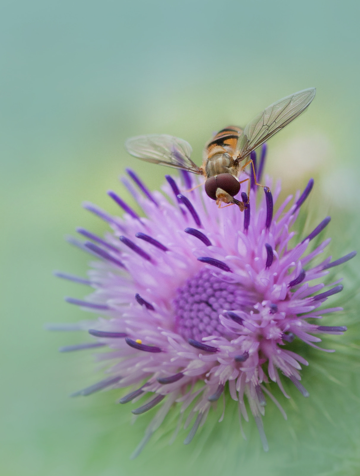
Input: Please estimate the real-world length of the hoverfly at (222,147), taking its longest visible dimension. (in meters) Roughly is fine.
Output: 0.02 m
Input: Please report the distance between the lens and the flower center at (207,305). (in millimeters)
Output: 71 mm
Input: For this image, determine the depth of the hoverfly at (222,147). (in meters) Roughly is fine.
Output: 0.07 m
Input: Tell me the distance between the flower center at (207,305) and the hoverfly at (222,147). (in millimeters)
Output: 16 mm
